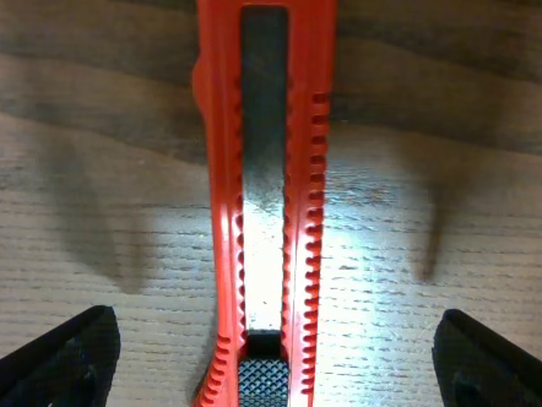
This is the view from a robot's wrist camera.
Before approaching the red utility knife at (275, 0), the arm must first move 0.1 cm to the right and 7.1 cm up.
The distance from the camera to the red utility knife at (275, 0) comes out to 7.1 cm.
